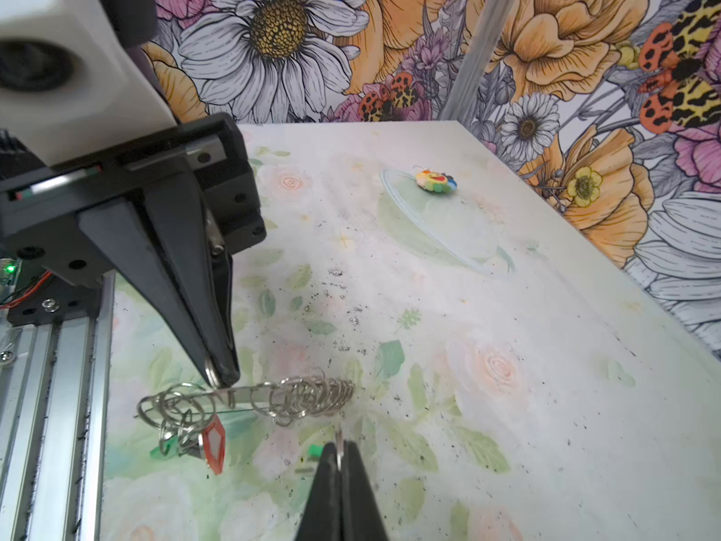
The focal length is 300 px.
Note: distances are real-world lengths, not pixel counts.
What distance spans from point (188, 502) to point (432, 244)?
399mm

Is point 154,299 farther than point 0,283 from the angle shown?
No

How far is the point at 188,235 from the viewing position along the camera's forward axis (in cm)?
11.8

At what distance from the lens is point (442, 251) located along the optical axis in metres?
0.46

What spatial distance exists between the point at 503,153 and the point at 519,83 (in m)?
0.13

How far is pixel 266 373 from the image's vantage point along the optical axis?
0.29 meters

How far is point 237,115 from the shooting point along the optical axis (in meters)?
0.60

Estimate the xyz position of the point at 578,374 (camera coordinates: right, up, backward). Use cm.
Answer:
(25.5, -11.6, -37.1)

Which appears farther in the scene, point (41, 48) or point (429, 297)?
point (429, 297)

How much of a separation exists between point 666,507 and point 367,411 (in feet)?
0.96

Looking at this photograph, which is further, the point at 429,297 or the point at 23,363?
the point at 429,297

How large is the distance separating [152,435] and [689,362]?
0.63 meters

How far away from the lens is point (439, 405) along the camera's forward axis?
307mm

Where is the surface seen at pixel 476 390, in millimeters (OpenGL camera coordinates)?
(122, -121, -327)

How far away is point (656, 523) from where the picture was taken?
11.21 inches

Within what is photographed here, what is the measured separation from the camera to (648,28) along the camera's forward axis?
1.630 ft

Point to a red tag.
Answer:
(213,445)

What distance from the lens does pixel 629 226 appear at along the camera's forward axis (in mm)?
542
